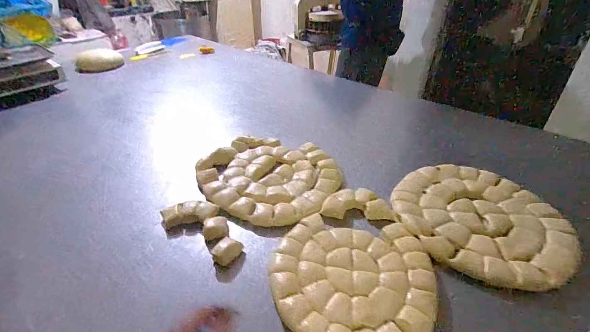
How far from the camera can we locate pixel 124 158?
3.870ft

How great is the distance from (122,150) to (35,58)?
0.459 meters

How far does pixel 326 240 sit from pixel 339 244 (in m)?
0.023

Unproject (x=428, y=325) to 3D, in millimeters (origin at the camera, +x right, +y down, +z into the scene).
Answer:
(186, 223, 436)

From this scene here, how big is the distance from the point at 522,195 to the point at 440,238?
0.773 ft

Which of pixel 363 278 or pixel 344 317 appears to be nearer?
pixel 344 317

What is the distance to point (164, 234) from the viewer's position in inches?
23.35

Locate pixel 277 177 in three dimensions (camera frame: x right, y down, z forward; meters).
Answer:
(-0.040, 0.027, 0.702)

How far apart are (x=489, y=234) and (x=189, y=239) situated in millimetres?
555

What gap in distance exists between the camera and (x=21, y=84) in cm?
106.6

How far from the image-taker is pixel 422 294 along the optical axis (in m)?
0.463

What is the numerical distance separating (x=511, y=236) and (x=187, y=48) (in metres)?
1.642

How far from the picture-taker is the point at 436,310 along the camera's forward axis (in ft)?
1.482

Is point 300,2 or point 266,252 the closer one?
point 266,252

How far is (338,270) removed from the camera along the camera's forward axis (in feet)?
1.643

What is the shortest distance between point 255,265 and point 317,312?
0.464 feet

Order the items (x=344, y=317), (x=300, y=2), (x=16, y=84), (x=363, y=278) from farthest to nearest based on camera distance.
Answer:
(x=300, y=2) → (x=16, y=84) → (x=363, y=278) → (x=344, y=317)

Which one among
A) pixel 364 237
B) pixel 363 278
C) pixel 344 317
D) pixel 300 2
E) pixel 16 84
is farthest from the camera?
pixel 300 2

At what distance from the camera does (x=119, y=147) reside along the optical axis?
1.177 meters

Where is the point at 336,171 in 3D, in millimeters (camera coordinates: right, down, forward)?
(96, 12, 726)

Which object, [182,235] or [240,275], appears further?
[182,235]

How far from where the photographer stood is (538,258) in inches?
20.70

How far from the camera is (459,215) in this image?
0.607 metres
